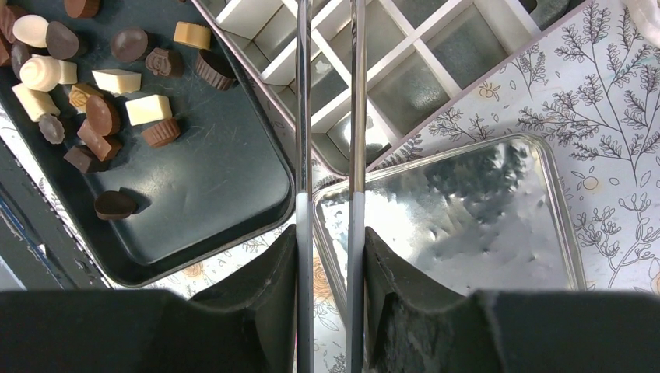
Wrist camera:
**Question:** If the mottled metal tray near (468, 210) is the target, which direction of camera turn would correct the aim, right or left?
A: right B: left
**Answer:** A

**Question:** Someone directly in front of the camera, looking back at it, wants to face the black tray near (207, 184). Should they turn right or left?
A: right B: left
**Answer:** A

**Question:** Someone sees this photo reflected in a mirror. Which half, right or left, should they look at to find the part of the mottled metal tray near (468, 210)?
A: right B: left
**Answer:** B

